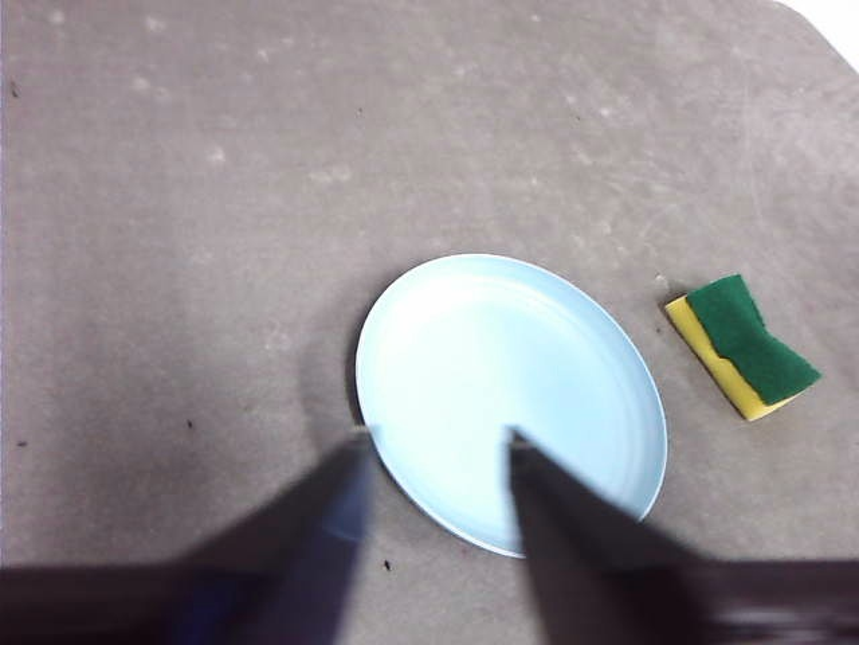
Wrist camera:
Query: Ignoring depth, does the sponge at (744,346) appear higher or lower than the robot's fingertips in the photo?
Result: higher
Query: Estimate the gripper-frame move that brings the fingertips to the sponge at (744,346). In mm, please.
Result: right 218 millimeters, then down 97 millimeters, then forward 291 millimeters
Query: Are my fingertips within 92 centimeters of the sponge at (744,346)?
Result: yep
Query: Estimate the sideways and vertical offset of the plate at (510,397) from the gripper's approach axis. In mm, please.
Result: right 45 millimeters, then down 107 millimeters
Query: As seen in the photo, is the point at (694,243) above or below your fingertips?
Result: above
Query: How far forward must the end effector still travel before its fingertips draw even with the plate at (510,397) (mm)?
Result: 229 millimeters
